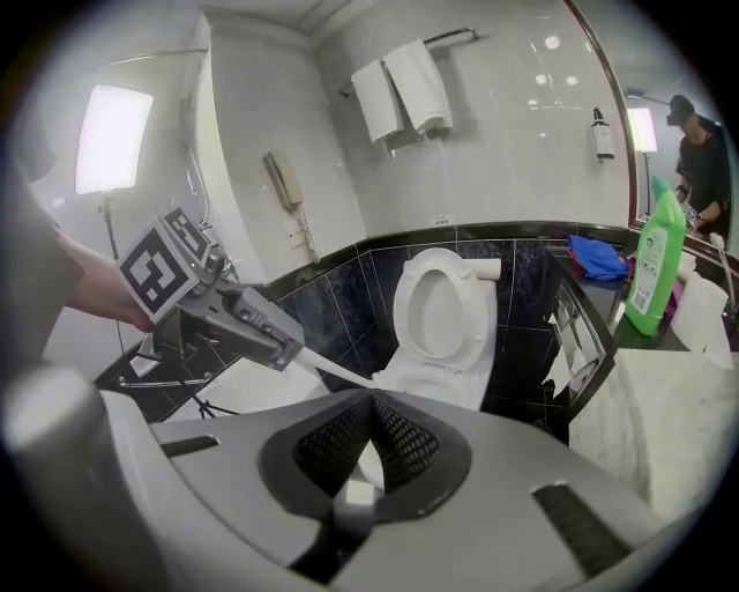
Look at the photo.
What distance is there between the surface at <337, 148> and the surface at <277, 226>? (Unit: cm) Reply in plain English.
A straight line from the surface at <337, 148> to the surface at <277, 226> would be 52.6 centimeters long.
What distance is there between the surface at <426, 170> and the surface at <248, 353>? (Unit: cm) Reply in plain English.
A straight line from the surface at <426, 170> to the surface at <248, 353> would be 79.2 centimeters long.
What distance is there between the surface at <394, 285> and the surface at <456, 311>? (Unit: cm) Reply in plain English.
A straight line from the surface at <394, 285> to the surface at <456, 311> would be 45.6 centimeters long.
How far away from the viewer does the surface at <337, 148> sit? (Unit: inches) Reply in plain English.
The depth of the surface at <337, 148> is 27.0 inches.
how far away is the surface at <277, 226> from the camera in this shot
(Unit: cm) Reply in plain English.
The camera sees the surface at <277, 226> at a depth of 53.3 centimeters.
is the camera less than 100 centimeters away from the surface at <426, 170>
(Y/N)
Y.
